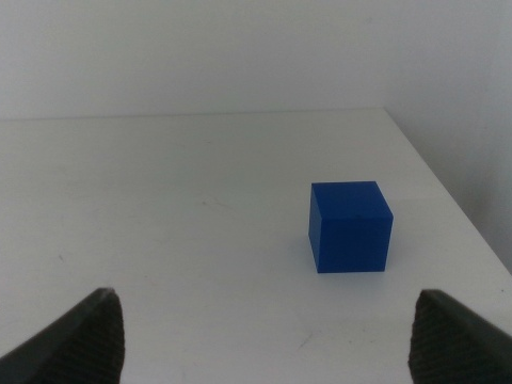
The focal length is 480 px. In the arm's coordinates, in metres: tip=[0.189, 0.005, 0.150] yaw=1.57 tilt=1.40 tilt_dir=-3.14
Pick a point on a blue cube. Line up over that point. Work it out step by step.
Blue cube: pixel (352, 218)
Going straight down, the gripper lands: below the picture
Offset right in the picture: about 0.069 m
Offset up in the picture: about 0.198 m
Picture right, in the arm's axes = (cos(yaw), sin(yaw)) = (cos(1.57), sin(1.57)) = (0.001, 1.000)
Picture up, in the arm's axes = (-sin(yaw), cos(yaw)) = (-1.000, 0.001)
Move = offset right * picture right + offset up * picture up = 0.069 * (0.001, 1.000) + 0.198 * (-1.000, 0.001) = (-0.198, 0.069) m
Target = tip + move = (0.189, 0.005) + (-0.198, 0.069) = (-0.009, 0.074) m
Length of the move = sqrt((-0.198)^2 + 0.069^2) = 0.210 m
Lined up before the move (within 0.02 m)? 0.210 >= 0.02, so no
